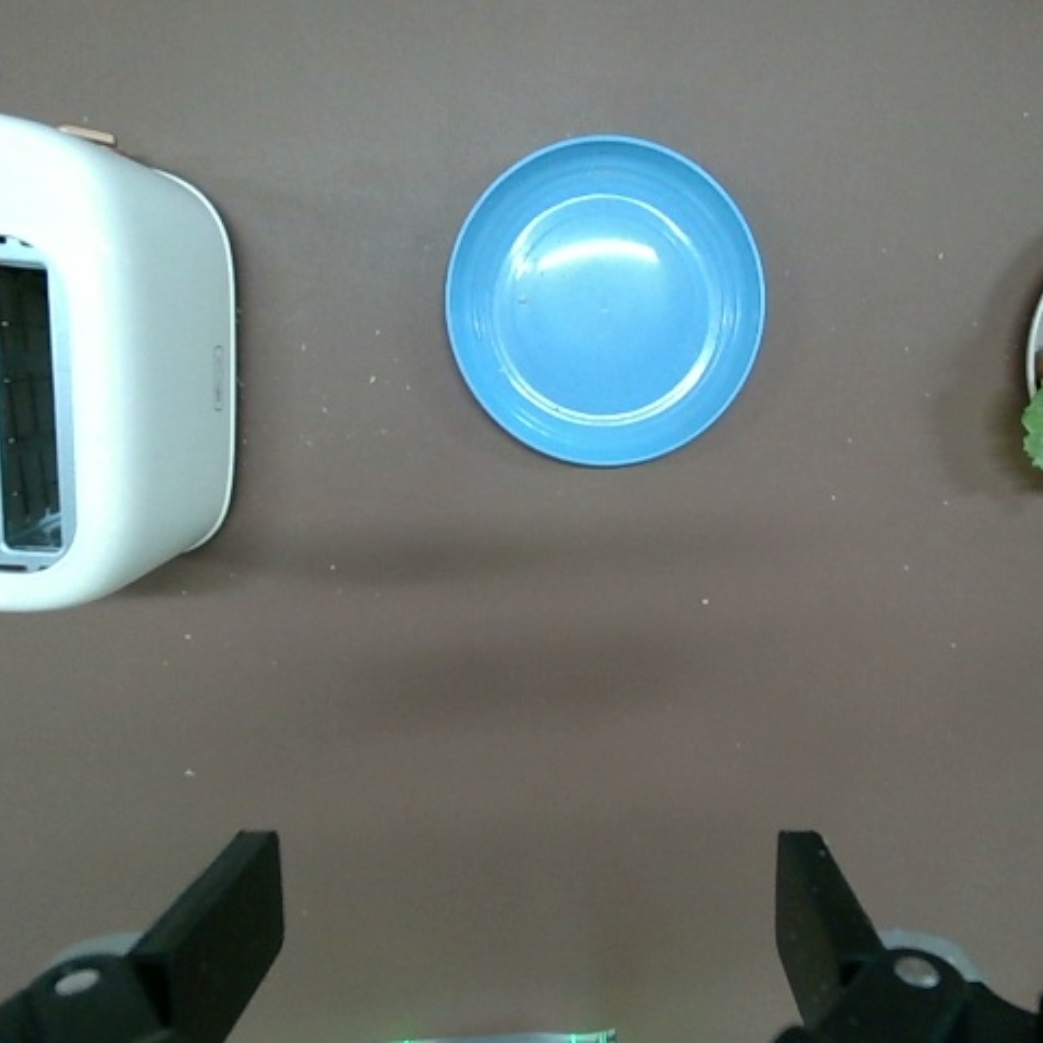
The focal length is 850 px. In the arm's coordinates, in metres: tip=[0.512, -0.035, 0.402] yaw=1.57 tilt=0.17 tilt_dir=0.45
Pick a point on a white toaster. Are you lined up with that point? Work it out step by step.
White toaster: at (59, 281)
Spot straight below the gripper: (521, 476)
Gap right in the picture ≈ -0.196 m
Gap up in the picture ≈ 0.121 m
Picture right, in the arm's axes = (cos(yaw), sin(yaw)) = (cos(1.57), sin(1.57)) = (0.001, 1.000)
Picture up, in the arm's axes = (-sin(yaw), cos(yaw)) = (-1.000, 0.001)
Move = gap right · picture right + gap up · picture up = -0.196 · (0.001, 1.000) + 0.121 · (-1.000, 0.001) = (-0.121, -0.196) m
Goal = tip + move = (0.512, -0.035) + (-0.121, -0.196) = (0.391, -0.231) m
Length of the move = √((-0.121)² + (-0.196)²) = 0.230 m
Lined up (within 0.02 m)? 0.230 ≥ 0.02, so no
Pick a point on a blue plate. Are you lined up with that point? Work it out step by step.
Blue plate: at (605, 272)
Spot straight below the gripper: (521, 476)
Gap right in the picture ≈ 0.058 m
Gap up in the picture ≈ 0.129 m
Picture right, in the arm's axes = (cos(yaw), sin(yaw)) = (cos(1.57), sin(1.57)) = (0.001, 1.000)
Picture up, in the arm's axes = (-sin(yaw), cos(yaw)) = (-1.000, 0.001)
Move = gap right · picture right + gap up · picture up = 0.058 · (0.001, 1.000) + 0.129 · (-1.000, 0.001) = (-0.129, 0.058) m
Goal = tip + move = (0.512, -0.035) + (-0.129, 0.058) = (0.383, 0.023) m
Length of the move = √((-0.129)² + 0.058²) = 0.141 m
Lined up (within 0.02 m)? 0.141 ≥ 0.02, so no
